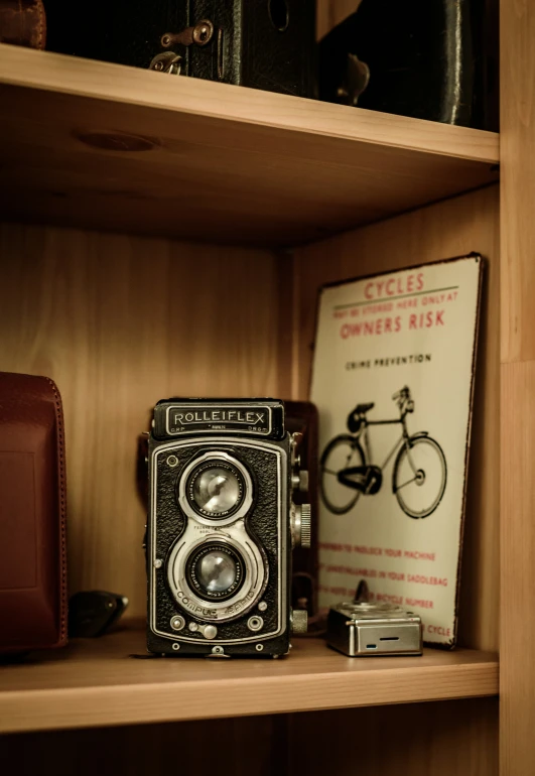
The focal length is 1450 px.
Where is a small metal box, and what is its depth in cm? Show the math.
Location: (374, 630)
Endpoints: (327, 625), (421, 635)
Apparent size = √((421 - 327)² + (635 - 625)²) = 95 px
Physical size ≈ 5.1 cm
Depth = focal length · physical size / apparent size = 1450 · 5.1 / 95 = 77.8 cm
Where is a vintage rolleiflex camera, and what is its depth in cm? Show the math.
Location: (222, 528)
Endpoints: (222, 399), (222, 655)
Apparent size = 655 - 399 = 256 px
Physical size ≈ 13.7 cm
Depth = focal length · physical size / apparent size = 1450 · 13.7 / 256 = 77.6 cm
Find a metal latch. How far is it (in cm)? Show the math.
Location: (189, 35)
Endpoints: (160, 42), (213, 29)
Apparent size = √((213 - 160)² + (42 - 29)²) = 55 px
Physical size ≈ 2.8 cm
Depth = focal length · physical size / apparent size = 1450 · 2.8 / 55 = 73.8 cm
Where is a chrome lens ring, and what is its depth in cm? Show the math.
Location: (238, 594)
Endpoints: (168, 583), (268, 574)
Apparent size = √((268 - 168)² + (583 - 574)²) = 100 px
Physical size ≈ 5.3 cm
Depth = focal length · physical size / apparent size = 1450 · 5.3 / 100 = 76.8 cm
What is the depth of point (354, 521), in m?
0.90
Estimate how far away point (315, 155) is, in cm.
78.1
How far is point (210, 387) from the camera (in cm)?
97.9
